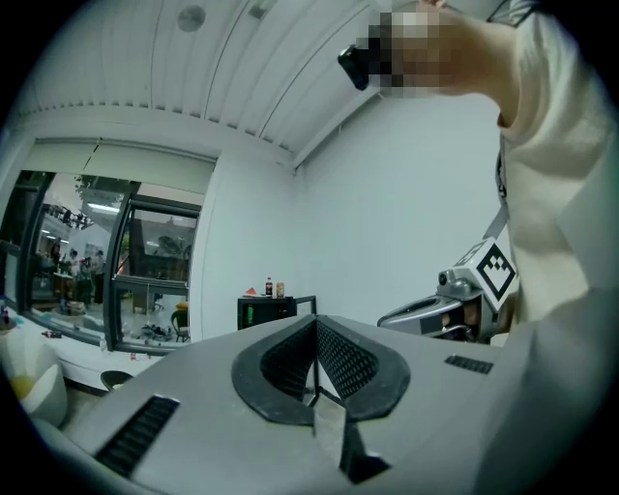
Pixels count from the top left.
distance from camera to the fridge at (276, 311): 109.7 centimetres.
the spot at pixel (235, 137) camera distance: 141.0 centimetres.
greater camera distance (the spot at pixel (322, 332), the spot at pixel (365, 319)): The spot at pixel (365, 319).
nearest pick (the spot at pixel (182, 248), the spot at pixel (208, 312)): The spot at pixel (208, 312).
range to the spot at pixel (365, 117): 117.2 centimetres.
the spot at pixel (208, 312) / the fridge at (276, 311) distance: 57.0 centimetres.
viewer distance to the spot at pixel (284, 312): 99.7 centimetres.
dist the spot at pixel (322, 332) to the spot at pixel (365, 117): 183.3 centimetres.
